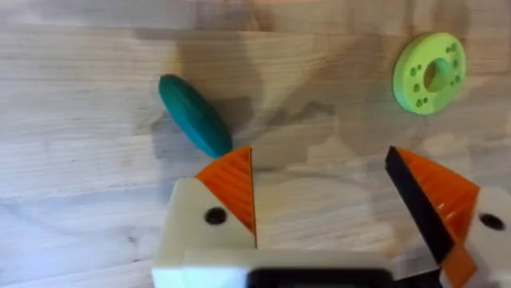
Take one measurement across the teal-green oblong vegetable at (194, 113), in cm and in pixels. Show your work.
Actual span ≈ 3.3 cm
Endpoints: (180, 127), (208, 101)
Span in pixels = √((208 - 180)² + (127 - 101)²) = 38 px
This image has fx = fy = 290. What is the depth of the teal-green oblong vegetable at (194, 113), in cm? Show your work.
Depth = focal length × actual span / span in pixels = 290 × 3.3 / 38 = 25.2 cm
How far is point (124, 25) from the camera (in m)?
0.23
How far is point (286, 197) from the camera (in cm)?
33.8
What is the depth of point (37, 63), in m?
0.23
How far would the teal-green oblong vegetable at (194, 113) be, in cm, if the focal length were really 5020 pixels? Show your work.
Depth = focal length × actual span / span in pixels = 5020 × 3.3 / 38 = 435.9 cm
